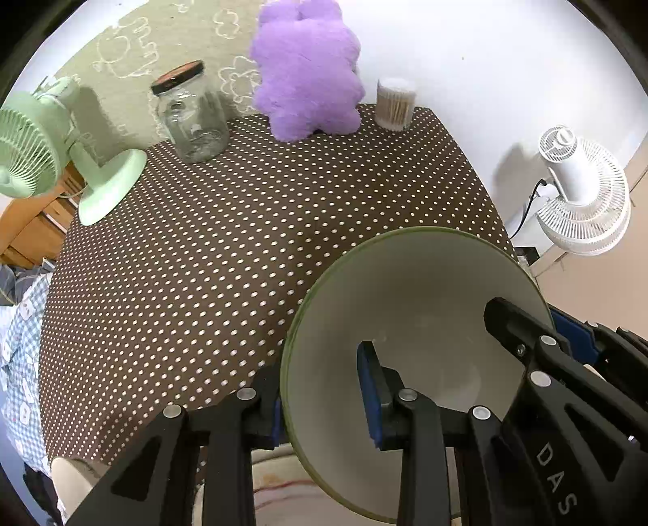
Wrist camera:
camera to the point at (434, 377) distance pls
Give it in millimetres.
Roughly 123 millimetres.
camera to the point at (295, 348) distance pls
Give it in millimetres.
Roughly 85 millimetres.
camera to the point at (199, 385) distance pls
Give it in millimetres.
Roughly 177 millimetres.
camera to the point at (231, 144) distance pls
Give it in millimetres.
Roughly 303 millimetres.
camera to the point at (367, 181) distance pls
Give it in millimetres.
Roughly 258 millimetres.
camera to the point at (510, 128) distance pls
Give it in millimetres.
Roughly 365 millimetres.
